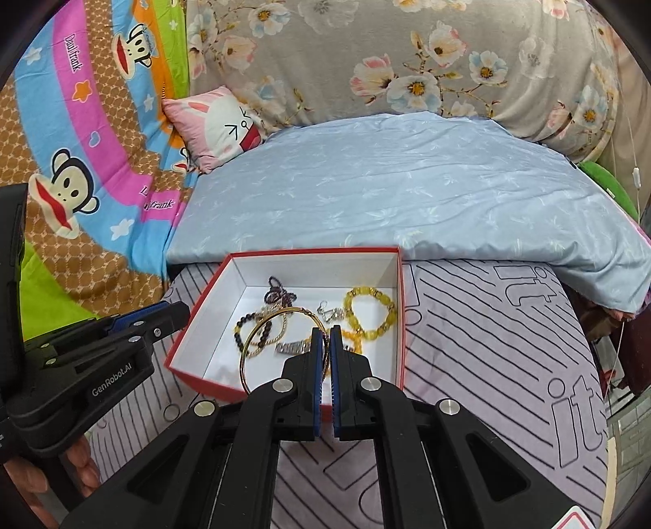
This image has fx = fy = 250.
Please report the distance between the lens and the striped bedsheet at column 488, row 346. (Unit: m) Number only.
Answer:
0.229
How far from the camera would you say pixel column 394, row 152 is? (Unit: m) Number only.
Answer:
0.614
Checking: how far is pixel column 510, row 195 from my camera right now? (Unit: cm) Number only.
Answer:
38.8
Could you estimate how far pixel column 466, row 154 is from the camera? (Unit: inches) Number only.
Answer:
22.6
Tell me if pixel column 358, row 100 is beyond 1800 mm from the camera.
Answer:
no
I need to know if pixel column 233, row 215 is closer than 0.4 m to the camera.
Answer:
no
